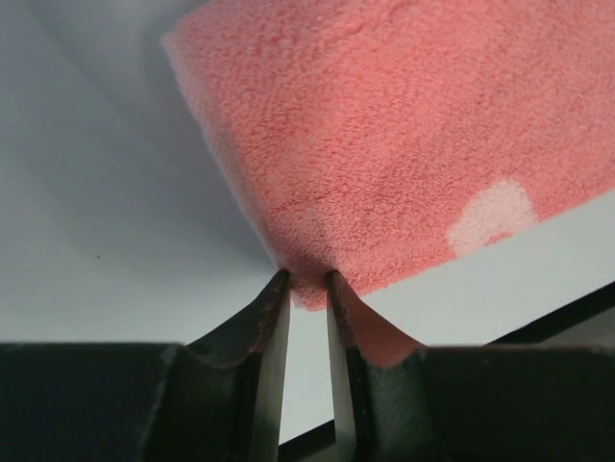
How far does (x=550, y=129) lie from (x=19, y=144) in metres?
0.178

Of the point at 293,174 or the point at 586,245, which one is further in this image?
the point at 586,245

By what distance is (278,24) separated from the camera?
98 millimetres

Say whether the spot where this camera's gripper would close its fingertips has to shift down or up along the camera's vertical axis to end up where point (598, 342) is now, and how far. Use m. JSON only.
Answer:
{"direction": "down", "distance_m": 0.064}

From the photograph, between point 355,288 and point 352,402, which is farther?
point 355,288

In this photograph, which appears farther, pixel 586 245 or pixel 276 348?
pixel 586 245

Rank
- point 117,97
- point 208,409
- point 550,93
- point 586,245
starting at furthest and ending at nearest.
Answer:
1. point 586,245
2. point 550,93
3. point 117,97
4. point 208,409

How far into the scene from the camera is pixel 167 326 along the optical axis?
156 mm

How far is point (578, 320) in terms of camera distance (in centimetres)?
25.3

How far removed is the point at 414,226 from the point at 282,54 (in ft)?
0.275

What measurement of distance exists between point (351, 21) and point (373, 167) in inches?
1.81

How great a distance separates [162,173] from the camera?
119mm

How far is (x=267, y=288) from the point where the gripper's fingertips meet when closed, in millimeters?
32

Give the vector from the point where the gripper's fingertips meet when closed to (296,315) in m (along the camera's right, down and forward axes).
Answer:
(-0.005, 0.021, 0.024)

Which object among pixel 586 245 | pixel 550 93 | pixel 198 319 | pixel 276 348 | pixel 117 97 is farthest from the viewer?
pixel 586 245

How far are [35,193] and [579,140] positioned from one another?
0.196 meters

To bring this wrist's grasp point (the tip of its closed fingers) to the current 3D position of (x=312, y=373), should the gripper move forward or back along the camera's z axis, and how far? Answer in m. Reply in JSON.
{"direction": "forward", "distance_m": 0.054}

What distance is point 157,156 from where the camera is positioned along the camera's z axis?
11.6 centimetres

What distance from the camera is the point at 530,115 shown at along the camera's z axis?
13.5 cm

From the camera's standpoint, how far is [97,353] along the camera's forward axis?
0.107 feet

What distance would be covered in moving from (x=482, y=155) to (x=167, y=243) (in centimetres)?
12.2

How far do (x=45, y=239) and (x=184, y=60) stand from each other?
2.96 inches

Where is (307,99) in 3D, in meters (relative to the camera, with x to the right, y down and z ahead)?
(-0.001, -0.039, 0.110)

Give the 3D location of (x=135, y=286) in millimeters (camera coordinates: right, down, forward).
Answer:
(-66, 20, 141)

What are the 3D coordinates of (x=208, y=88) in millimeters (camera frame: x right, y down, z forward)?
(-29, -41, 104)

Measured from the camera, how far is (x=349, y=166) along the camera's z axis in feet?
0.412

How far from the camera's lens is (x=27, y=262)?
0.123 metres
